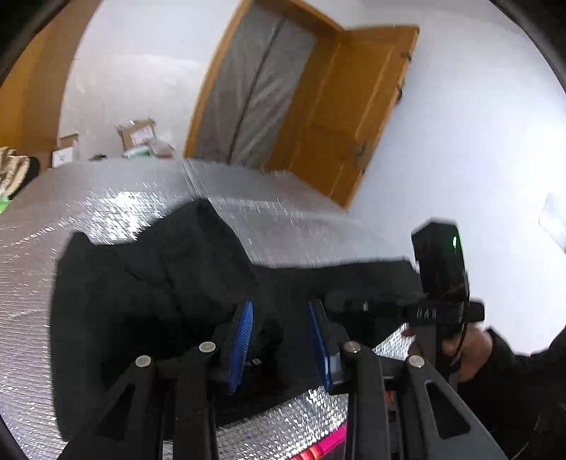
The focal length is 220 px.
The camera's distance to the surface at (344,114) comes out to 115 cm.
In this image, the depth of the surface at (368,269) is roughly 39 cm.
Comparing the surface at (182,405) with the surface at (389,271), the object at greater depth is the surface at (389,271).
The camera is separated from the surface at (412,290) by 39 cm.
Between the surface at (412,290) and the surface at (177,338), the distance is 43 cm.
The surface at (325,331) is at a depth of 9 cm.
